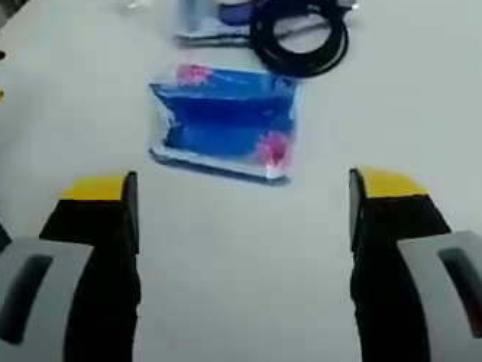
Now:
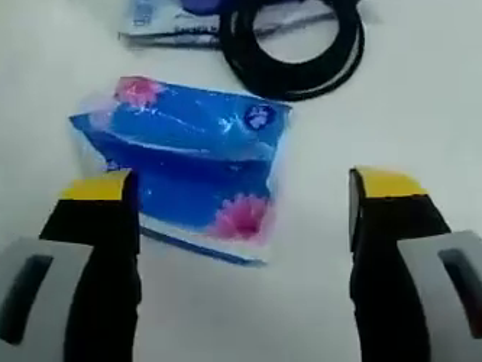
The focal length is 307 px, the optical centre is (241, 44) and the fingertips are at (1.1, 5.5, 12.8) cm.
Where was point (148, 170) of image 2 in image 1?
[205, 120]
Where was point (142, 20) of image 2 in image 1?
[192, 27]
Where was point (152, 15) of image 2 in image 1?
[199, 23]
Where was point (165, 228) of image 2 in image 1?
[214, 161]
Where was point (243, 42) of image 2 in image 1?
[267, 42]
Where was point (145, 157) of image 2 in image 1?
[206, 108]
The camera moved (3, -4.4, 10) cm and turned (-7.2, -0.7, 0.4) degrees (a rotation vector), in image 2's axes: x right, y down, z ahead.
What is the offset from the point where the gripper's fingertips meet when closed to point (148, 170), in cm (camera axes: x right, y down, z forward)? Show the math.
Match in image 1: (205, 120)
Lens distortion: too large to triangulate
Depth by eye ~ 17.0 cm
Right of the camera ~ -5.7 cm
Down from the camera ~ 7.6 cm
Offset = (right, down, depth) - fingertips = (-5.7, 7.6, 17.0) - (1.1, 5.5, 12.8) = (-6.8, 2.1, 4.2) cm
Would the fingertips close on that exact spot? no
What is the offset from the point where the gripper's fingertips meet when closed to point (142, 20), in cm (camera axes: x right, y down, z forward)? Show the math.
Match in image 1: (192, 27)
Lens distortion: small
Corrected for the turn = (192, 27) rotated by (7.2, 0.7, -0.4) degrees = (195, -12)
Disparity in x = 195 - 142 = 53 px
Pixels from centre = 195 - 241 = -46 px
Depth = (focal length * move right - pixels from centre * move ahead) / disparity = (307 * 3 - (-46) * 10) / 53 = (921 - (-460)) / 53 = 1381 / 53 = 26.1 cm
Right of the camera ~ -8.7 cm
Down from the camera ~ -2.1 cm
Offset = (right, down, depth) - fingertips = (-8.7, -2.1, 26.1) - (1.1, 5.5, 12.8) = (-9.8, -7.6, 13.3) cm
Would the fingertips close on that exact spot? no
